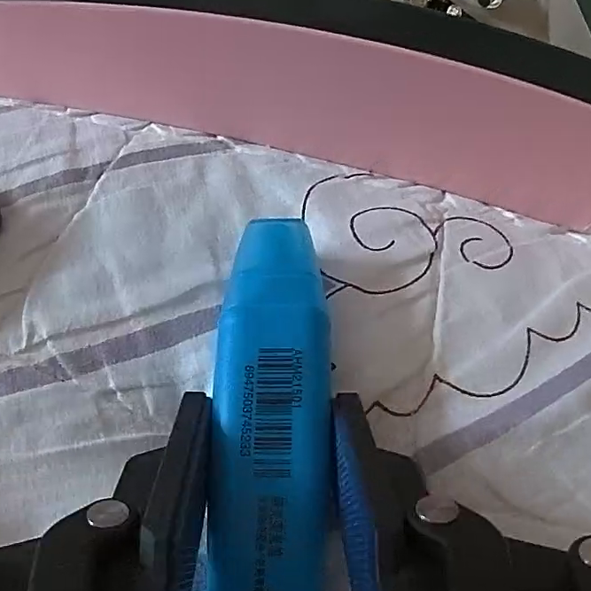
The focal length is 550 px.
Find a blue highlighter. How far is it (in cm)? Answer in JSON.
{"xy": [274, 431], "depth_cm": 10.5}
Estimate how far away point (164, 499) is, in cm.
8.2
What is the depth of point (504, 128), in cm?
14.6
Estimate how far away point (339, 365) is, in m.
0.128
